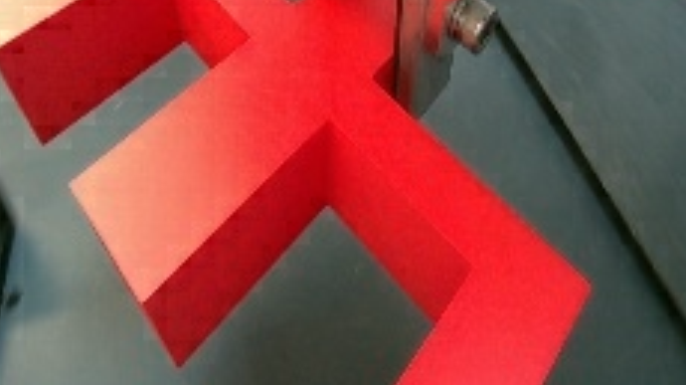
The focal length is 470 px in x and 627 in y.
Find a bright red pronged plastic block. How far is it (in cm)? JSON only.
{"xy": [296, 114], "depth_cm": 12.2}
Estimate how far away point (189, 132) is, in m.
0.118
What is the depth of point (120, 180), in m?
0.111
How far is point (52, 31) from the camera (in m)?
0.137
